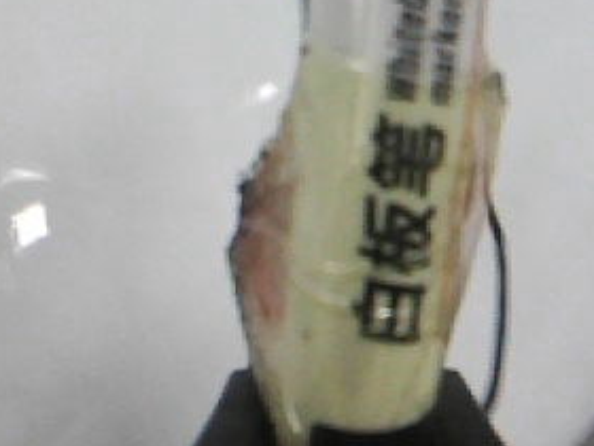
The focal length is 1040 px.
point (346, 379) z-depth (mm): 93
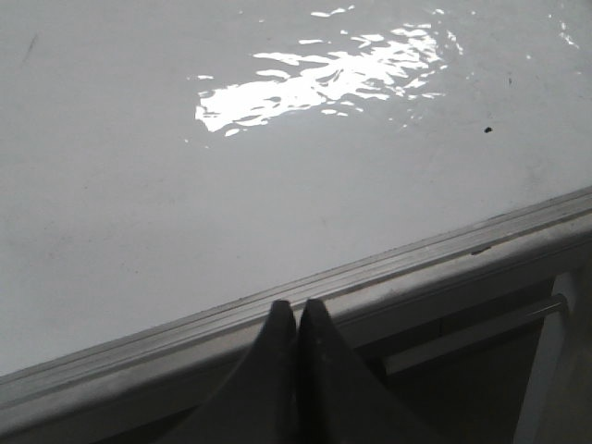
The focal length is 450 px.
point (469, 96) z-depth (mm): 210
